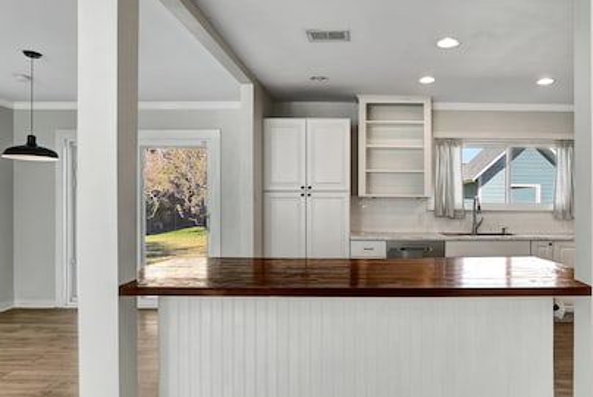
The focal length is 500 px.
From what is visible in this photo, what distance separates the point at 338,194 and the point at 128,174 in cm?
313

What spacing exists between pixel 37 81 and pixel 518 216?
538 cm

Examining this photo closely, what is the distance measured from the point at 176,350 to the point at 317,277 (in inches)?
29.7

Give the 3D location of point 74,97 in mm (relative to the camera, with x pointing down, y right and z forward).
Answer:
(-1172, -2546, 6242)

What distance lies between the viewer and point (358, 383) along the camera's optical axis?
2.37 meters

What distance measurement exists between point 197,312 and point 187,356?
0.22m

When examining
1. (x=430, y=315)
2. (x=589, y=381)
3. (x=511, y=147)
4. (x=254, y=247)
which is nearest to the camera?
(x=589, y=381)

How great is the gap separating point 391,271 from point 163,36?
2476mm

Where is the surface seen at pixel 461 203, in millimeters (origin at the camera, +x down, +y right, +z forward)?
(62, 1952, 5730)

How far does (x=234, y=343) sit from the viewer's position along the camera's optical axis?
244 cm

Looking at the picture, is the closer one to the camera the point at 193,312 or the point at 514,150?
the point at 193,312

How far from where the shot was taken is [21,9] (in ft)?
11.0

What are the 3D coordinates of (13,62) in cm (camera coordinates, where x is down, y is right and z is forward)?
(-116, -238, 465)

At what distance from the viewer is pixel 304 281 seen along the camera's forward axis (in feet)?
7.51

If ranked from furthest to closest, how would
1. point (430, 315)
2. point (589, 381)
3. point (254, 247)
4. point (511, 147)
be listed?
point (511, 147) > point (254, 247) > point (430, 315) > point (589, 381)

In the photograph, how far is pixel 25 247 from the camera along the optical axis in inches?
258

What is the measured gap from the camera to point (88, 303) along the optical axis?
2163mm

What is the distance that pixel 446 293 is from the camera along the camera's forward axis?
2065 millimetres

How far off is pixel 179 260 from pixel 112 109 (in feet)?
3.94

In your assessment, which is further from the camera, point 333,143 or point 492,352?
point 333,143

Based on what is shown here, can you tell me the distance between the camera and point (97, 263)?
2.15m

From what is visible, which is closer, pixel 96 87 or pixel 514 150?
pixel 96 87

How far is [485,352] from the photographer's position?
2.29 m
